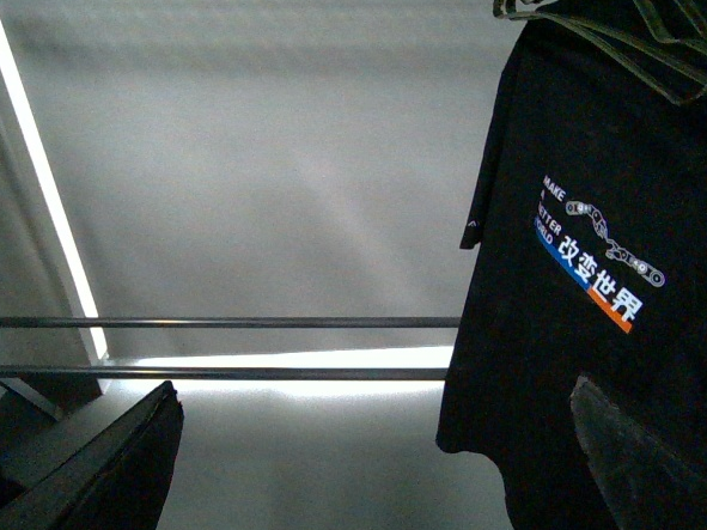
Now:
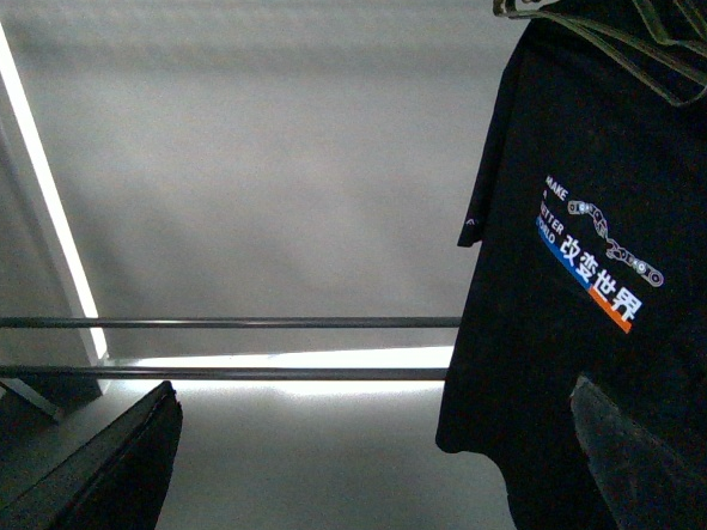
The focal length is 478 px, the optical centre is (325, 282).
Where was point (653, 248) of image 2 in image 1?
[654, 248]
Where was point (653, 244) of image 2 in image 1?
[654, 244]
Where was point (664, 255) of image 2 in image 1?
[665, 255]
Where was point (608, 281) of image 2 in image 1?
[607, 282]
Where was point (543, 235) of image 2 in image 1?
[541, 235]
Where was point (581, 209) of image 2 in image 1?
[580, 210]
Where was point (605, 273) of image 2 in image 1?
[605, 273]
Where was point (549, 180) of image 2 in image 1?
[547, 180]
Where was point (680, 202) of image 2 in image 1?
[679, 203]
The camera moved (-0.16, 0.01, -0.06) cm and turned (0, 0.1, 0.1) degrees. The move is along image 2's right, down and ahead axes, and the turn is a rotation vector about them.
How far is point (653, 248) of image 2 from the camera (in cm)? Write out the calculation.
Same point in image 1: (654, 248)
Lens distortion: small
Corrected for the turn = (654, 248) rotated by (0, -0.1, -0.1) degrees = (653, 247)
Shift in y = 247 - 248 = -1 px, too small to triangulate
Depth by eye ~ 45.7 cm
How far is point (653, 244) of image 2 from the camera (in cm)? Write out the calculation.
Same point in image 1: (654, 244)
Lens distortion: small
Corrected for the turn = (654, 244) rotated by (0, -0.1, -0.1) degrees = (653, 243)
Shift in y = 243 - 244 = -1 px, too small to triangulate
Depth by eye ~ 45.6 cm
